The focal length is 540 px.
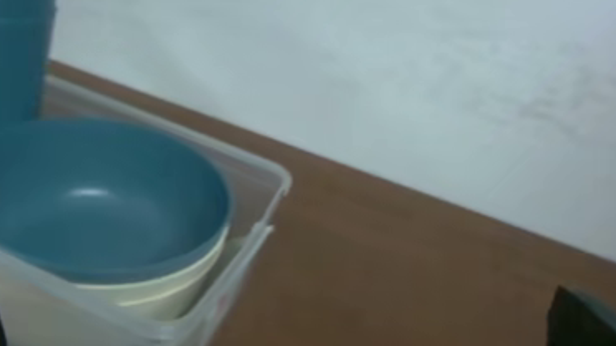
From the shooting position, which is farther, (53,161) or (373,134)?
(373,134)

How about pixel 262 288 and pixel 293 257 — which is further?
pixel 293 257

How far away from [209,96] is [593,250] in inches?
19.57

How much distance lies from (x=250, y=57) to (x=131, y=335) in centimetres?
46.2

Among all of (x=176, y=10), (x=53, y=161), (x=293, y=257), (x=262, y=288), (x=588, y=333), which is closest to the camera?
(x=588, y=333)

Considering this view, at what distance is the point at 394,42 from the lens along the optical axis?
608 millimetres

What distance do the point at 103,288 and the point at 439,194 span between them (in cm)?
48.4

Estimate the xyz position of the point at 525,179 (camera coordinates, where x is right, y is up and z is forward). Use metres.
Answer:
(0.251, -0.006, 0.648)

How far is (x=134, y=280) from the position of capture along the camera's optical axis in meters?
0.277

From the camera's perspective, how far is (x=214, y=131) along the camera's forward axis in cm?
65.2

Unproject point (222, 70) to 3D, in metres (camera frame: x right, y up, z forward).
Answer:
(-0.108, 0.129, 0.662)

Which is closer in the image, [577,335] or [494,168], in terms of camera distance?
[577,335]

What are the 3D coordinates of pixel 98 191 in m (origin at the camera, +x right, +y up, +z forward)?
(-0.160, -0.014, 0.400)

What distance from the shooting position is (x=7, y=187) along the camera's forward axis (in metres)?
0.347

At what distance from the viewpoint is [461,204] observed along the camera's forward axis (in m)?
0.676

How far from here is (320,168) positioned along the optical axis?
0.635 meters

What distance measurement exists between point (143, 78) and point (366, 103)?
29.3 centimetres

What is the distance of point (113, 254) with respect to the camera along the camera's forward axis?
1.212ft

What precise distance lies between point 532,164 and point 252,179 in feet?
1.255

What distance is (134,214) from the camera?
0.401 meters

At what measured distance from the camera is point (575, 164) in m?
0.630

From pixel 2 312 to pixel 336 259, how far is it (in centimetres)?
28.7

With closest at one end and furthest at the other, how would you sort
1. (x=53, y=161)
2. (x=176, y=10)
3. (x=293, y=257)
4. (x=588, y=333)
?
(x=588, y=333) → (x=53, y=161) → (x=293, y=257) → (x=176, y=10)
